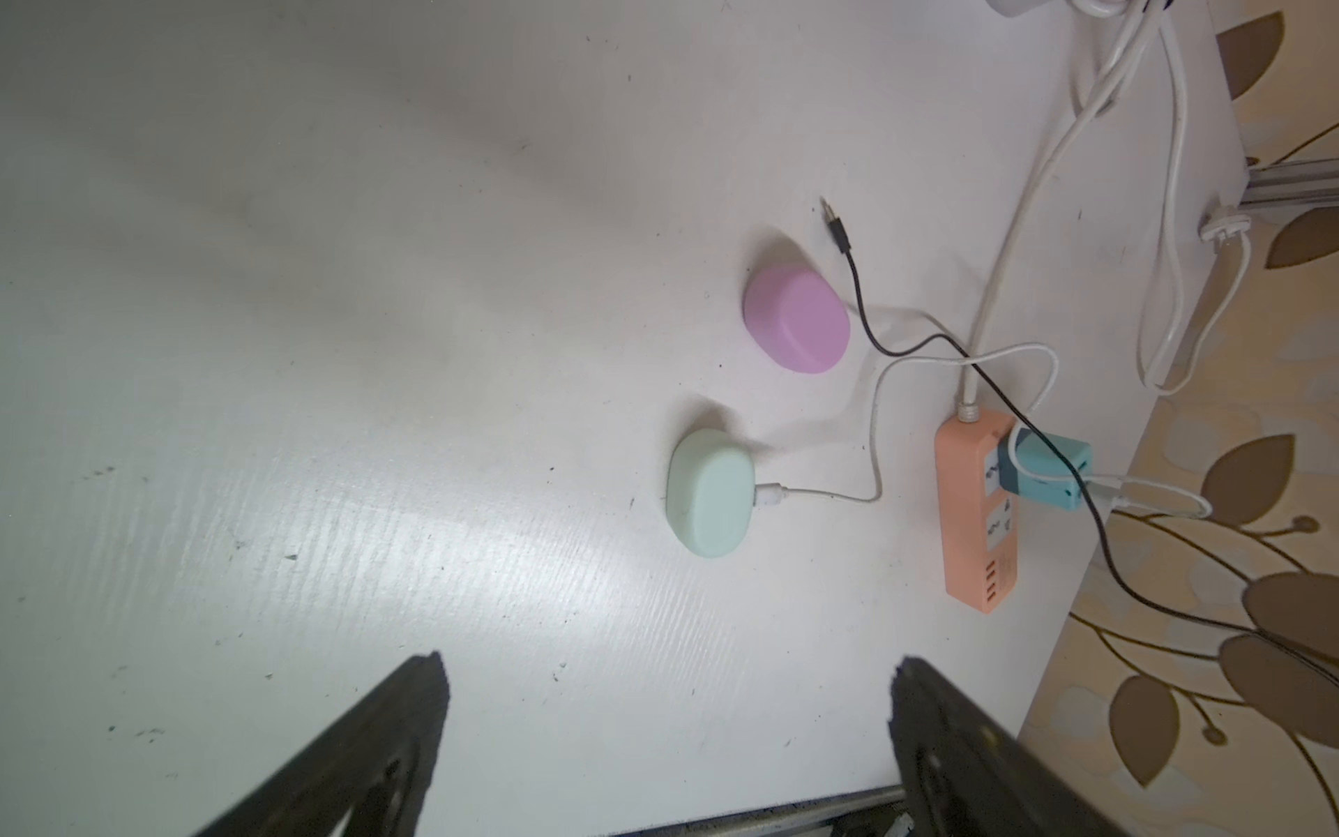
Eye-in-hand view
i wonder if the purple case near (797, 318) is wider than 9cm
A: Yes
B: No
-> B: No
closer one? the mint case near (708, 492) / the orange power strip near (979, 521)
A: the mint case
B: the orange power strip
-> A: the mint case
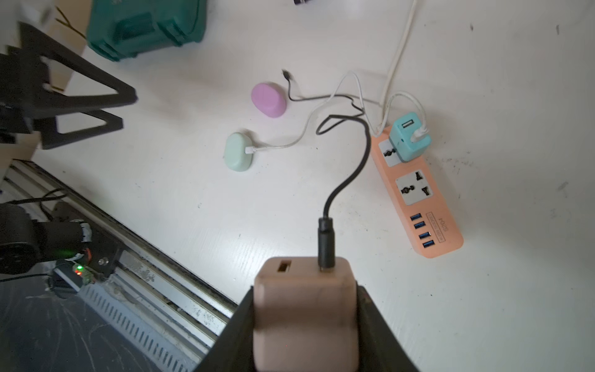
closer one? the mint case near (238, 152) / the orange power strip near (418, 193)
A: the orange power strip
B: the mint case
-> A: the orange power strip
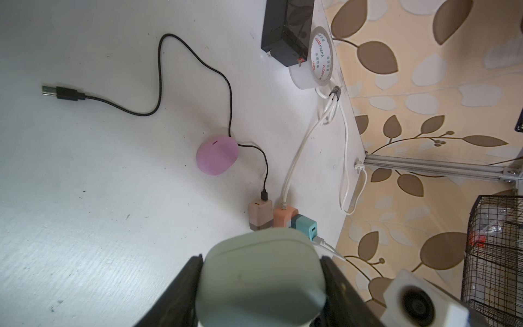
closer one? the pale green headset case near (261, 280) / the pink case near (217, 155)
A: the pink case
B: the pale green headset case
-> B: the pale green headset case
